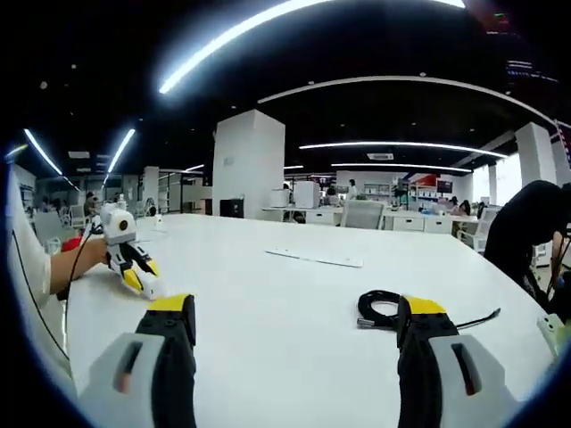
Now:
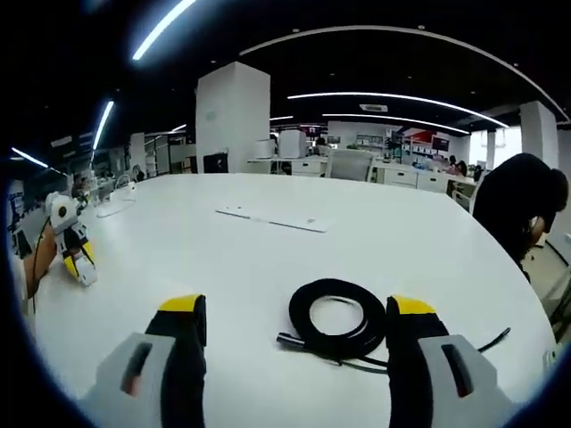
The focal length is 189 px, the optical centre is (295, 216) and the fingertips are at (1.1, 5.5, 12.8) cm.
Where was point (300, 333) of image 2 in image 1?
[368, 318]
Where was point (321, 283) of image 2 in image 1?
[374, 292]
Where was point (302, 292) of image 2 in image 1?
[363, 298]
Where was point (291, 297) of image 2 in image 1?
[358, 300]
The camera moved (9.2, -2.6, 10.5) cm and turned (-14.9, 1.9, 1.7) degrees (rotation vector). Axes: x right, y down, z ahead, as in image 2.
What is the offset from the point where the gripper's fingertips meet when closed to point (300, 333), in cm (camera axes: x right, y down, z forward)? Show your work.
Same point in image 1: (368, 318)
Lens distortion: too large to triangulate
Depth ≈ 13.4 cm
Right of the camera ≈ 0.4 cm
Down from the camera ≈ 9.6 cm
Offset = (right, down, depth) - fingertips = (0.4, 9.6, 13.4) - (1.1, 5.5, 12.8) = (-0.7, 4.1, 0.6) cm
Between the fingers? no
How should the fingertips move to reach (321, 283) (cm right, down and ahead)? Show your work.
Same point in image 1: (374, 292)
Lens distortion: too large to triangulate
Depth ≈ 19.1 cm
Right of the camera ≈ 2.8 cm
Down from the camera ≈ 7.1 cm
Offset = (right, down, depth) - fingertips = (2.8, 7.1, 19.1) - (1.1, 5.5, 12.8) = (1.7, 1.6, 6.3) cm
Between the fingers? no
